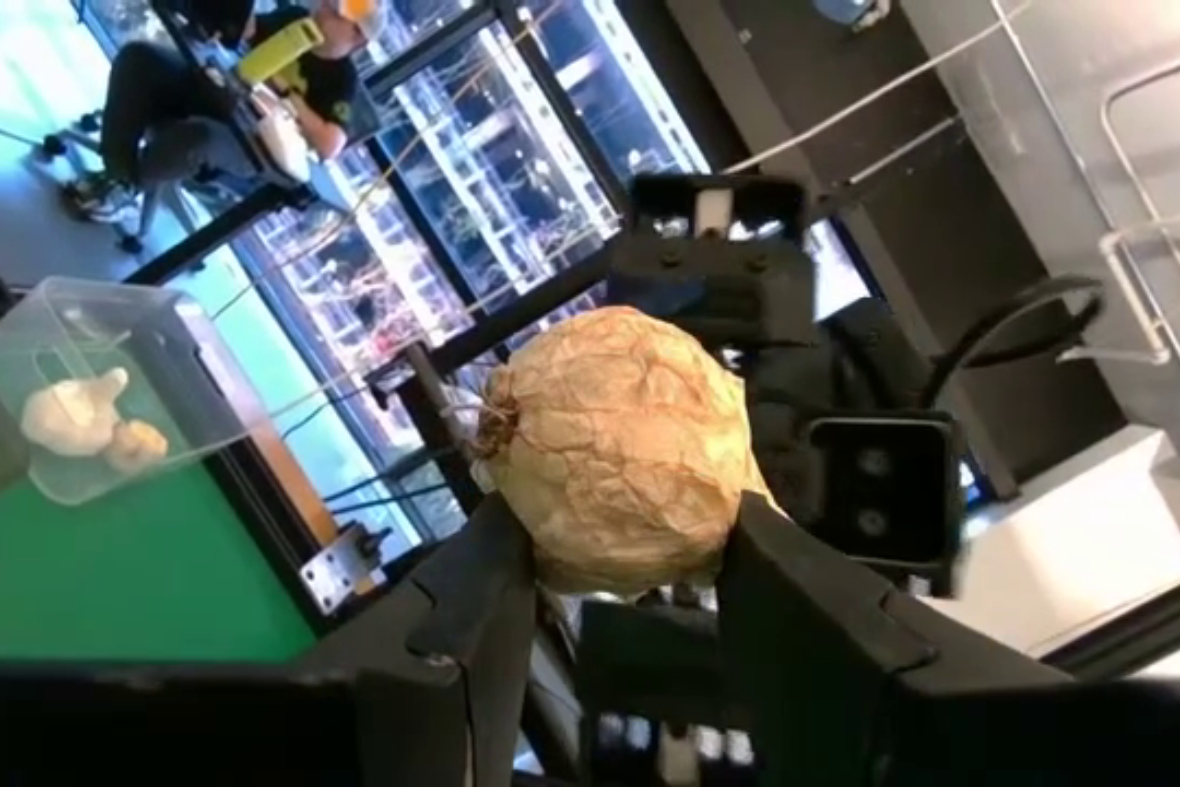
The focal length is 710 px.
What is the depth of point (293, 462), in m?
0.764
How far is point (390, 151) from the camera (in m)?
3.153
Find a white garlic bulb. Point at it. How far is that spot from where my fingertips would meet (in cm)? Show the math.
Where the fingertips would meet: at (603, 524), depth ≈ 11.0 cm
White garlic bulb: at (68, 414), depth ≈ 44.9 cm
Forward = object depth − fingertip depth = 44.9 − 11.0 = 33.9 cm
Right of the fingertips ≈ -30.9 cm
Down from the fingertips ≈ -1.0 cm
Straight-line distance = √(forward² + right² + down²) = √(33.9² + (-30.9)² + (-1.0)²) = 45.9 cm
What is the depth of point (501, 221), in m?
3.177
